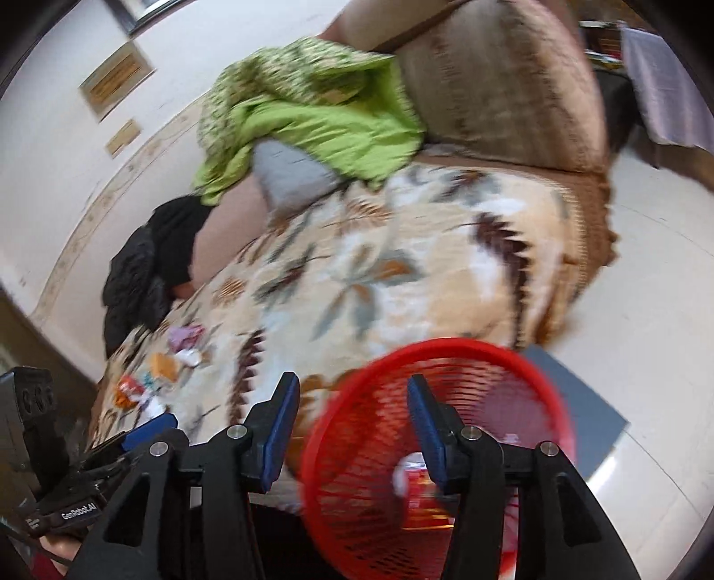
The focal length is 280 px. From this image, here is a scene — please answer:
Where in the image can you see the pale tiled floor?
(660, 249)

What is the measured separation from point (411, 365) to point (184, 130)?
1194 mm

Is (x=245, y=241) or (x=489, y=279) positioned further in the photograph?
(x=245, y=241)

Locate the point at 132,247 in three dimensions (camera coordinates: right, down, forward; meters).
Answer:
(-0.774, -0.214, 0.719)

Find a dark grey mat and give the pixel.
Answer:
(585,410)

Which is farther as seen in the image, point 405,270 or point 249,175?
point 249,175

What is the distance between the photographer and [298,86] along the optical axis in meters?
0.613

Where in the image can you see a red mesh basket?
[446, 352]

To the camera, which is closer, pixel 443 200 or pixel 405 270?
pixel 405 270

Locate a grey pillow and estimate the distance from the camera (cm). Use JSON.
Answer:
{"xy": [285, 171], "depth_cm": 66.6}

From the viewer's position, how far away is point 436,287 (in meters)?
0.289

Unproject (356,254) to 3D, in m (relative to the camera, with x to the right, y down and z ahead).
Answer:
(0.006, -0.079, 0.401)

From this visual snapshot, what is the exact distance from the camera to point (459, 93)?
38.1cm

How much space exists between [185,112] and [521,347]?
1.308 metres

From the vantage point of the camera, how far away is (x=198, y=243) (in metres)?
0.780

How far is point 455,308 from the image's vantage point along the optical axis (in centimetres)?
27.0

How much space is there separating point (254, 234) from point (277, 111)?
407mm

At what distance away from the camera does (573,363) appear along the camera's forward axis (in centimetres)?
37.1

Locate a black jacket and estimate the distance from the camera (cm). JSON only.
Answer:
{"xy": [143, 267], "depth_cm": 72.1}

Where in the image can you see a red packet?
[417, 480]

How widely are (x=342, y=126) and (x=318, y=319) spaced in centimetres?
56.1

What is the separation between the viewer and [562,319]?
34.3 centimetres

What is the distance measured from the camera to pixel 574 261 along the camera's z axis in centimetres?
29.8
